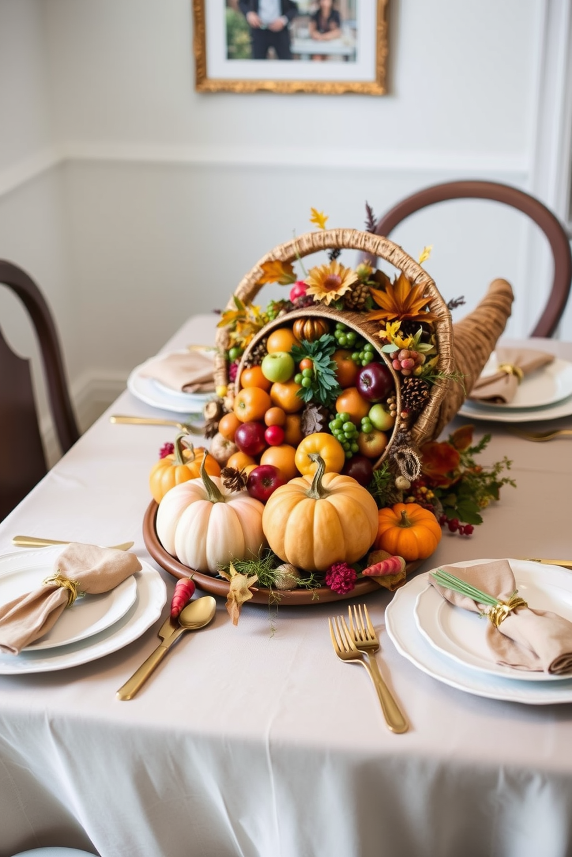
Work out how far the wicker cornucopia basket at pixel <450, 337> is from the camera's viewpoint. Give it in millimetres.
Around 1775 mm.
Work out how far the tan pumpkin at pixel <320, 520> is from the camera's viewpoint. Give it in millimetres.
Around 1619 mm.
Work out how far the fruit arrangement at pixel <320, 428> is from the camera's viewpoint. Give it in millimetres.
Around 1790 mm.
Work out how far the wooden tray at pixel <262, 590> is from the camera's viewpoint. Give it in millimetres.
Around 1636 mm.
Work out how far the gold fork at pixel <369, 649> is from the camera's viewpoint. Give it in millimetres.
Around 1565 mm.
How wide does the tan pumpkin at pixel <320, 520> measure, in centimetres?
Somewhere near 15 cm.
